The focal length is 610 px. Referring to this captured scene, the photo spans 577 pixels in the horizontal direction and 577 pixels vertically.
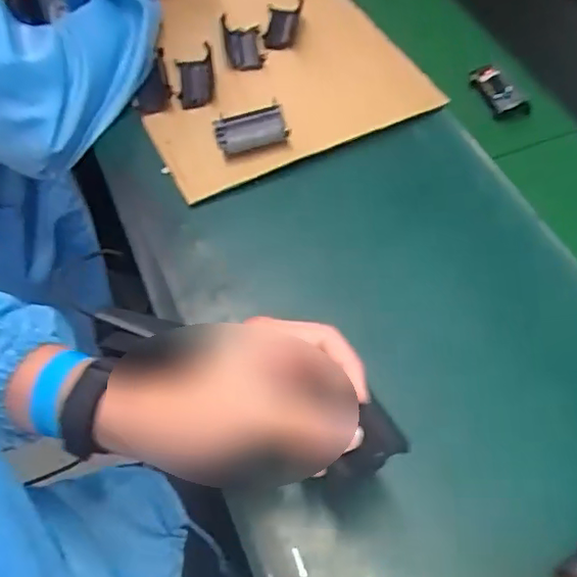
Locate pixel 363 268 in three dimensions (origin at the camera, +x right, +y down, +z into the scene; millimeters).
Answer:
(69, -19, 550)

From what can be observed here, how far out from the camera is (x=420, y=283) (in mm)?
529

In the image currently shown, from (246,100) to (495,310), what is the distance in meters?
0.330

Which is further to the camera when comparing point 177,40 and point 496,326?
point 177,40

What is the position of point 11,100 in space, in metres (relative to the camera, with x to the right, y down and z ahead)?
(-0.248, -0.169, 0.555)

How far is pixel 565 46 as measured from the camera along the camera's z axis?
80.7 centimetres

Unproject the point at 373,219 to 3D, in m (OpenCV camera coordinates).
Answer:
(0.081, -0.066, 0.572)

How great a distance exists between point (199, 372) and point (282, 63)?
0.423 metres

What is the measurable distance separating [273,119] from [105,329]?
296 millimetres

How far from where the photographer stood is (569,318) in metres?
0.485

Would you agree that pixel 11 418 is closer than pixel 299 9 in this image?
Yes

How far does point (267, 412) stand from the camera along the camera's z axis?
1.235ft

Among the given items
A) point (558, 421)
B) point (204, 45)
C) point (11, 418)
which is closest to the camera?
point (11, 418)

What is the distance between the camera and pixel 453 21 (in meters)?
0.870

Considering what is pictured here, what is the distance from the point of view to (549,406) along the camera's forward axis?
46.3 centimetres

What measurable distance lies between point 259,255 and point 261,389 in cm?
21.2

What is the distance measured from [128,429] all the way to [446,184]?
0.364 metres

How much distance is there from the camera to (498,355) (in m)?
0.482

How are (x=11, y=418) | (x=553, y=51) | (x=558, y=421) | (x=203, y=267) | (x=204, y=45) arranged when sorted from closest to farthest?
1. (x=11, y=418)
2. (x=558, y=421)
3. (x=203, y=267)
4. (x=204, y=45)
5. (x=553, y=51)

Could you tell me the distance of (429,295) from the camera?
0.522 metres

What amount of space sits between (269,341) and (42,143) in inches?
13.16

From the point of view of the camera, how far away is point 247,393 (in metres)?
0.382

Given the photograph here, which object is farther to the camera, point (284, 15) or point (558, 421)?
point (284, 15)
